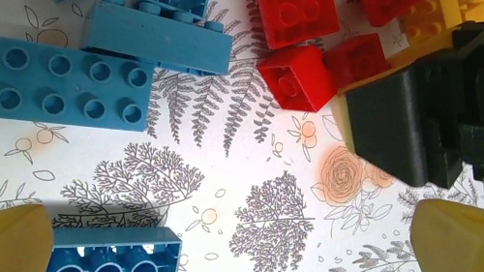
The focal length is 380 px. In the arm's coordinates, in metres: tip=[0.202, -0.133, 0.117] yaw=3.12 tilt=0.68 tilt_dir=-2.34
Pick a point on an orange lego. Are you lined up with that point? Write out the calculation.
Orange lego: pixel (438, 13)
Spot straight below the gripper: (128, 157)
Offset right in the image ≈ 0.201 m
Offset up in the image ≈ 0.081 m
Image right, in the arm's axes = (cos(yaw), sin(yaw)) = (cos(3.12), sin(3.12)) = (-1.000, 0.022)
Image up, in the arm's axes = (-sin(yaw), cos(yaw)) = (-0.022, -1.000)
Move = offset right * image right + offset up * image up = 0.201 * (-1.000, 0.022) + 0.081 * (-0.022, -1.000) = (-0.203, -0.077) m
New position = tip + move = (0.202, -0.133) + (-0.203, -0.077) = (-0.001, -0.210) m
Distance to move = sqrt((-0.203)^2 + (-0.077)^2) = 0.217 m
Lined up (within 0.02 m)? 0.217 >= 0.02, so no
